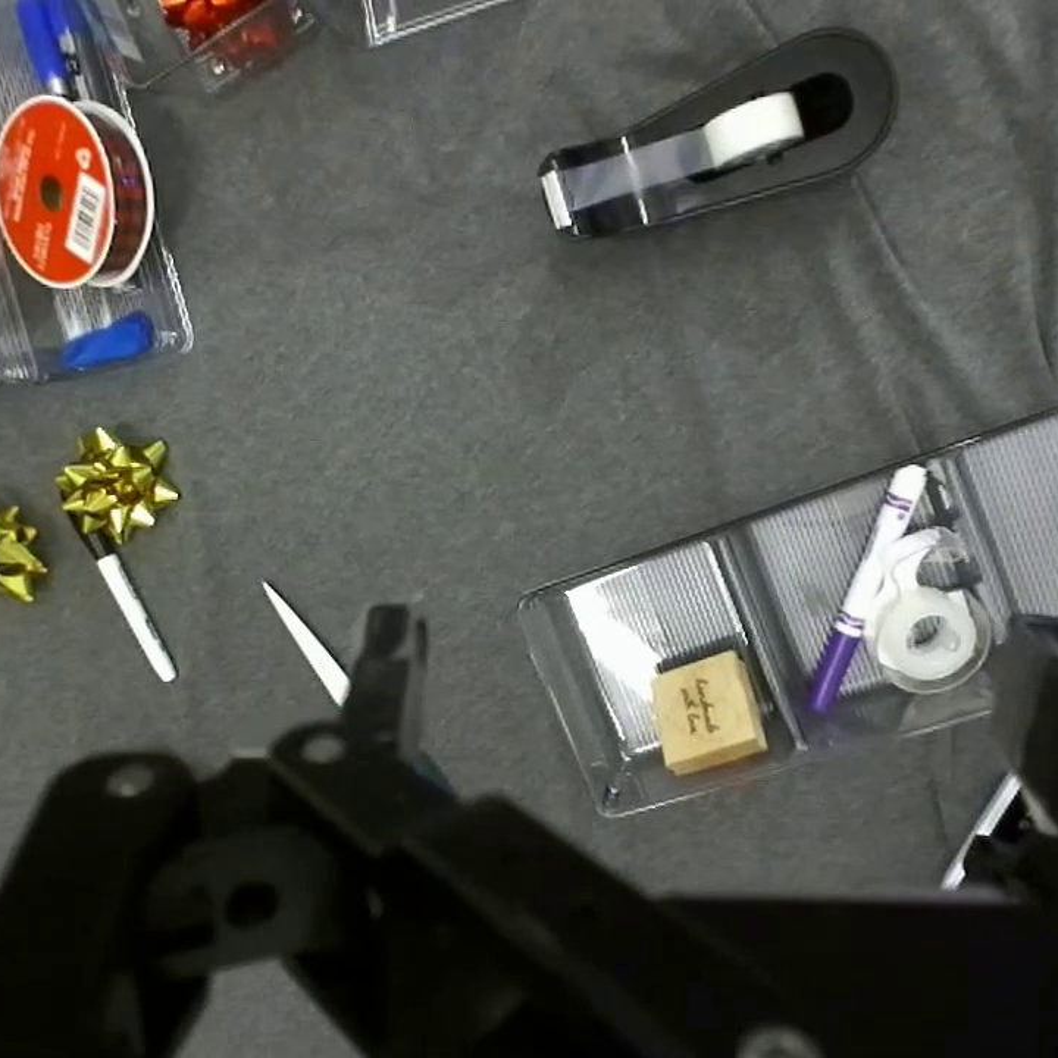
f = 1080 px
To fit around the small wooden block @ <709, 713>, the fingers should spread 5.5 cm.
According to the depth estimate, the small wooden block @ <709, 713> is 56.5 cm from the camera.
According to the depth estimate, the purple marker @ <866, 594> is 56.6 cm from the camera.
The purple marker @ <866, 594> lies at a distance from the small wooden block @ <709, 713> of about 10.4 cm.
